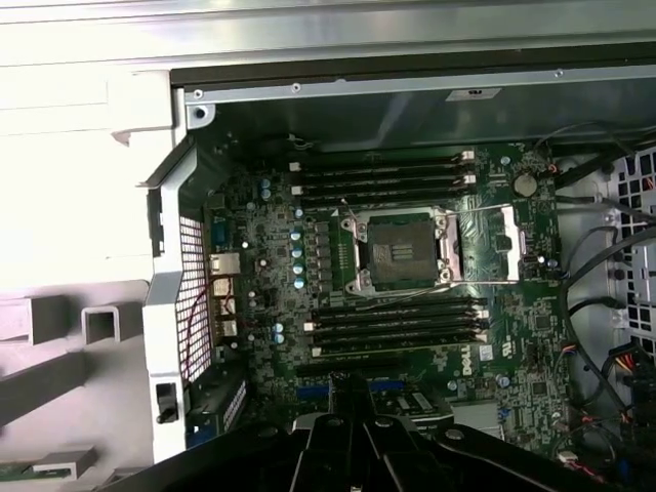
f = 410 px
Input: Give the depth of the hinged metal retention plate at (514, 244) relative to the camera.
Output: About 12.0 in.
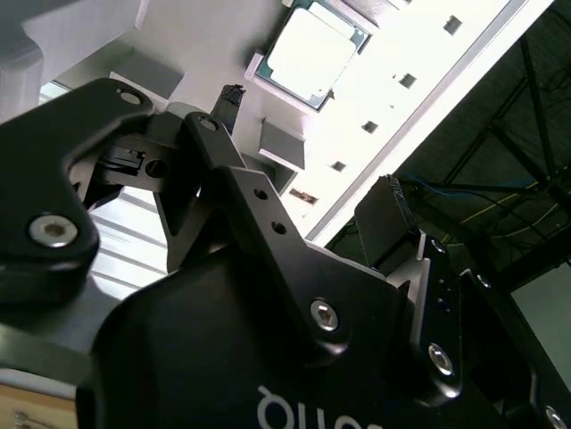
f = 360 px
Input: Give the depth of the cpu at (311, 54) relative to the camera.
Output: About 8.1 in.
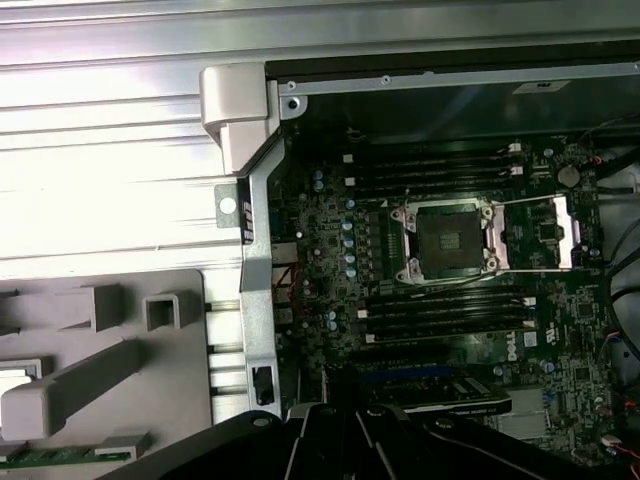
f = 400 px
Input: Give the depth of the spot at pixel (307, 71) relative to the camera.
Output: About 8.1 in.
